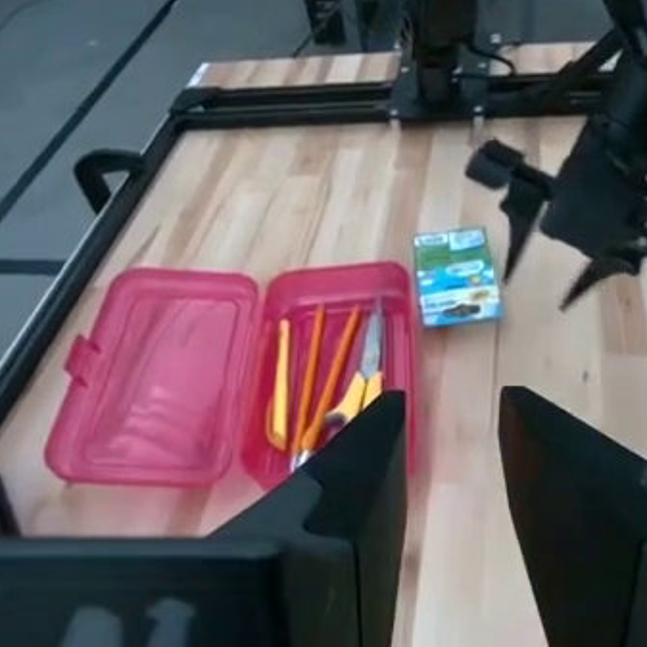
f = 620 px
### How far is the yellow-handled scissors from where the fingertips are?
approx 17.2 inches

